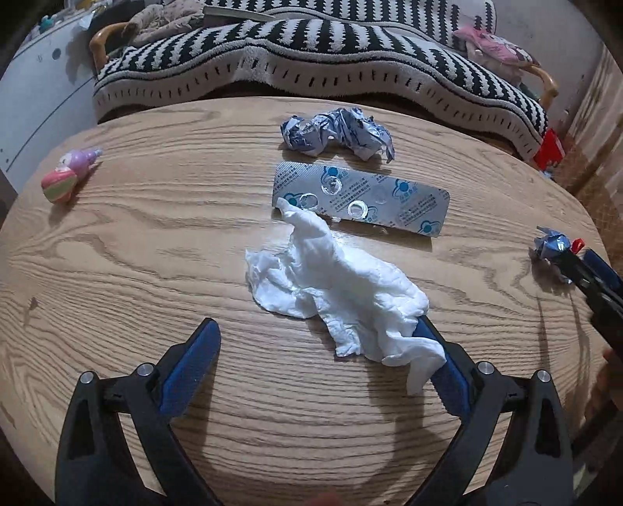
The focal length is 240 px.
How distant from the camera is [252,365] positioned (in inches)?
4.33

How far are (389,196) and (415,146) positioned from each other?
117mm

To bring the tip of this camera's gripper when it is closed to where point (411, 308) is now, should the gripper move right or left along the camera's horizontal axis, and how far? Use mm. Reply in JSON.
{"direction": "right", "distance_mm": 45}

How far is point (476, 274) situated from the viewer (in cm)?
14.5

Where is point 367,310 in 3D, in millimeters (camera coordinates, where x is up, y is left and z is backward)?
(-27, -26, -110)

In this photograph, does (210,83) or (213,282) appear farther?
(210,83)

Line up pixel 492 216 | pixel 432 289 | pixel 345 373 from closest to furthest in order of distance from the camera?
pixel 345 373 → pixel 432 289 → pixel 492 216

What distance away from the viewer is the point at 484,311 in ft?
0.430

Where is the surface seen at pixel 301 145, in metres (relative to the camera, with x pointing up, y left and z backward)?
(0.083, 0.008, -0.174)

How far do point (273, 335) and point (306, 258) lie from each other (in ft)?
0.144

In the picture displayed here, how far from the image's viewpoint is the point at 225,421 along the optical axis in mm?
94

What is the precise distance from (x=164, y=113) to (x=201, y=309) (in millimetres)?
261

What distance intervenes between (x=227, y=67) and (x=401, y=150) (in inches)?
21.21

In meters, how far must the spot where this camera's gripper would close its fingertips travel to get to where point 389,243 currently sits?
0.068

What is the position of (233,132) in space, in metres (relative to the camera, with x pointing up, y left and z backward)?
(0.113, 0.075, -0.198)

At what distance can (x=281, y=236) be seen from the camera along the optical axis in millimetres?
147

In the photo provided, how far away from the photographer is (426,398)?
10.4cm

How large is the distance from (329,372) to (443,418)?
77 millimetres

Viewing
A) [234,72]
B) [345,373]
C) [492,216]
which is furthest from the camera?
[234,72]

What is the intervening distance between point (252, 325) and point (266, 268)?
0.104 feet

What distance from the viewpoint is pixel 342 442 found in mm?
93

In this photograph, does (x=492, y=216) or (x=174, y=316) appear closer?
(x=174, y=316)

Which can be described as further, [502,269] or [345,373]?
[502,269]

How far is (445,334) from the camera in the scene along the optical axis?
0.123 meters

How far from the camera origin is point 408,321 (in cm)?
9.7

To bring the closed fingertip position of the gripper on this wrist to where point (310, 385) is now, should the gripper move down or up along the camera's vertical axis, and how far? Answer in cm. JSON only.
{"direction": "down", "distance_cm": 3.2}

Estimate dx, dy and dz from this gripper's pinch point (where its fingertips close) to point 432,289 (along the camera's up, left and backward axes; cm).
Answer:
(1.2, -7.6, -0.7)
